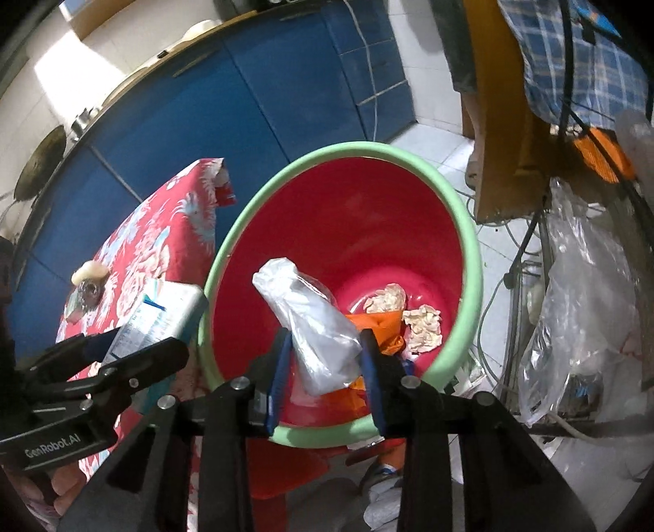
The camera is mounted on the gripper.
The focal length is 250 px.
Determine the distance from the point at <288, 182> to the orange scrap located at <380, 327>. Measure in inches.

approx 8.6 in

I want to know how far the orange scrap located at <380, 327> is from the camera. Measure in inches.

It's roughly 12.9 in from the lens.

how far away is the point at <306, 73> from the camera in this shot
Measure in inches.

Its depth is about 26.4 in.

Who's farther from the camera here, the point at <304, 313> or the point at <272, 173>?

The more distant is the point at <272, 173>.

